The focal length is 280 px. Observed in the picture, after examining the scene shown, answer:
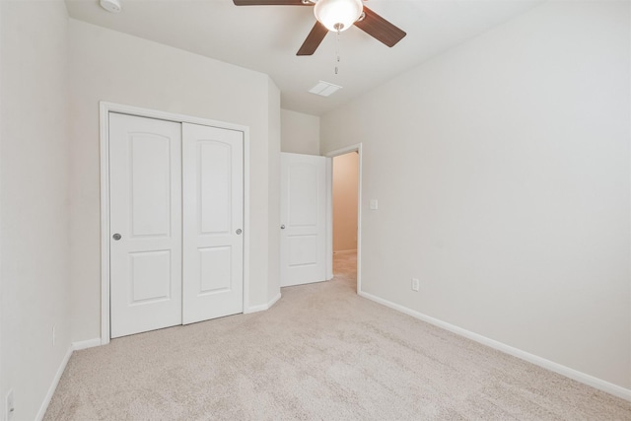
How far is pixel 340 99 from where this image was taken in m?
3.87

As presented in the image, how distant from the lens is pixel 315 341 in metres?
2.44

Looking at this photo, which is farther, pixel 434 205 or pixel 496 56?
pixel 434 205

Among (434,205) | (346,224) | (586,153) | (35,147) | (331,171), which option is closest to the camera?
(35,147)

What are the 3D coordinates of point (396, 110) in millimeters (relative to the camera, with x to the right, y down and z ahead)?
(947, -1160, 3219)

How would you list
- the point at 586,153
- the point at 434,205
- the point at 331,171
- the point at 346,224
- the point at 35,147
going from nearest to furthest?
1. the point at 35,147
2. the point at 586,153
3. the point at 434,205
4. the point at 331,171
5. the point at 346,224

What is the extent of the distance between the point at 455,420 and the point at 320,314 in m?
1.69

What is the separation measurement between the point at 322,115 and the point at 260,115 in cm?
163

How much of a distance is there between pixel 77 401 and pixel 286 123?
376 centimetres

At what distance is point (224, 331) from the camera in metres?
2.63

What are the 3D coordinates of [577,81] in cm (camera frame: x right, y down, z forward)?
(180, -89, 190)

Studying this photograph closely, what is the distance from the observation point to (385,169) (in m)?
3.38

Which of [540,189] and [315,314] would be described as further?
[315,314]

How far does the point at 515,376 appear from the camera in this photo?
196cm

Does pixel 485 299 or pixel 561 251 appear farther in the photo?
pixel 485 299

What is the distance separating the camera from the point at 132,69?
2498 mm

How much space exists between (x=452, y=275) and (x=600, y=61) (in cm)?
190

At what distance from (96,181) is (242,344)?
6.12 ft

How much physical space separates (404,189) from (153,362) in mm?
2837

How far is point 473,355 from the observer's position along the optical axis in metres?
2.23

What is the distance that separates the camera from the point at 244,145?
10.0 feet

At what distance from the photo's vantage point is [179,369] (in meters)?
2.02

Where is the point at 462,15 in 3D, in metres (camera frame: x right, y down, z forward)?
(1.17, -1.55, 2.19)
